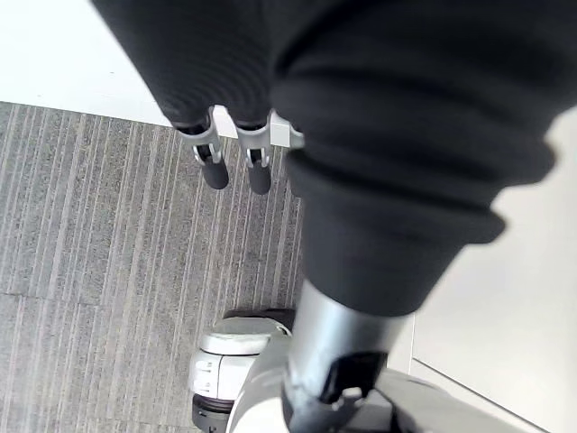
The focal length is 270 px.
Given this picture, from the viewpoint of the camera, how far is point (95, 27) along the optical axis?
355 mm

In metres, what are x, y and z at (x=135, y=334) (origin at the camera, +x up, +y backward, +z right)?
(-0.201, -0.496, -0.300)

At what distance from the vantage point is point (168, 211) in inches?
20.33

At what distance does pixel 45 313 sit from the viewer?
477 millimetres

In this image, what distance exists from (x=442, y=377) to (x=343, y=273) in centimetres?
48.9

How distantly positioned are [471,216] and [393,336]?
4.2 centimetres

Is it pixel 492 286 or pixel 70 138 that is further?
pixel 70 138

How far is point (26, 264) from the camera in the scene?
477 mm

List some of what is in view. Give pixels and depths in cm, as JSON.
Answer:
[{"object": "grey striped floor", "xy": [91, 226], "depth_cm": 49.5}]

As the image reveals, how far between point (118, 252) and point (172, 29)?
21.21 inches

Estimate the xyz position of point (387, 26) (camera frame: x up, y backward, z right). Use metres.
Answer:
(0.031, -0.043, 0.014)

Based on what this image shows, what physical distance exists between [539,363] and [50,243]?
0.734 meters

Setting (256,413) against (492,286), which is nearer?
(256,413)

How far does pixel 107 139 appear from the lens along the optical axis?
508 millimetres

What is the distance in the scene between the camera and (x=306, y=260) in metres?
0.077

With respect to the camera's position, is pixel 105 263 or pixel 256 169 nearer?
pixel 256 169

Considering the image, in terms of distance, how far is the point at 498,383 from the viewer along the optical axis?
333 millimetres

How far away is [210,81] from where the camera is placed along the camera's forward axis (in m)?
0.085
